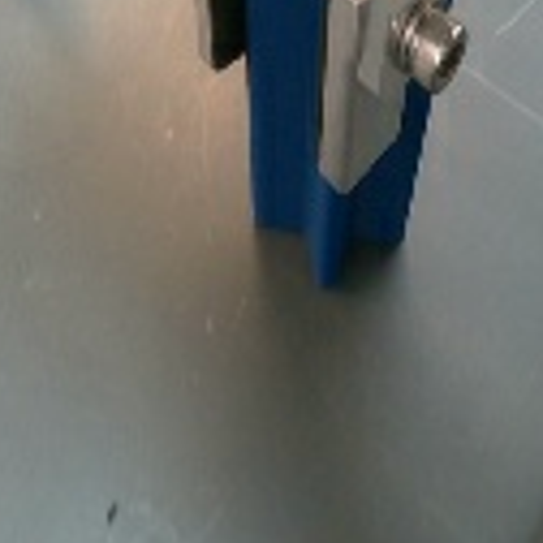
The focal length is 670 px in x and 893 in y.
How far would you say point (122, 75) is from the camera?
218mm

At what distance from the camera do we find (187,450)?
16.8 centimetres

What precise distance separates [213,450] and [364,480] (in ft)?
0.122

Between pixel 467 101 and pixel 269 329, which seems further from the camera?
pixel 467 101

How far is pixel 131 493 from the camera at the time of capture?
164mm

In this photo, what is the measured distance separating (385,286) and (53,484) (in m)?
0.094

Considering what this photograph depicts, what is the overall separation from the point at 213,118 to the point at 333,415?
8.2 centimetres

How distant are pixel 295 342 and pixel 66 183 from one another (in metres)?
0.079

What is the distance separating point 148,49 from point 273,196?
0.228 ft

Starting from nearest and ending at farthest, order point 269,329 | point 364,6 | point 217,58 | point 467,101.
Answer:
point 364,6 < point 217,58 < point 269,329 < point 467,101

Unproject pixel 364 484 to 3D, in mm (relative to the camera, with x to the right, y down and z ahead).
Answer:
(22, 38, 164)

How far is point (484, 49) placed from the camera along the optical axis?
0.221 metres

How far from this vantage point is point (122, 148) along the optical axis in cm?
20.6

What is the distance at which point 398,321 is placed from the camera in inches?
7.15

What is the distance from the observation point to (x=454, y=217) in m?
0.195

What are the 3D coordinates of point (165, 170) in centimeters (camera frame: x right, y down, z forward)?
(-3.2, -2.3, 20.3)

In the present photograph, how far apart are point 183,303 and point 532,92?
4.79 inches

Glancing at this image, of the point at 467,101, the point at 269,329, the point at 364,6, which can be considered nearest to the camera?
the point at 364,6

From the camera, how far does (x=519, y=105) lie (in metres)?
0.211

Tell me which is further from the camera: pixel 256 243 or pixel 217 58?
pixel 256 243

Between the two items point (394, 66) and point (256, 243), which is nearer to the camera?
point (394, 66)

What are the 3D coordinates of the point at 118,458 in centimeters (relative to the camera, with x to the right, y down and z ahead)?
(-3.8, 3.5, 16.8)

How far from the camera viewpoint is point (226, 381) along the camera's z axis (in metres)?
0.175
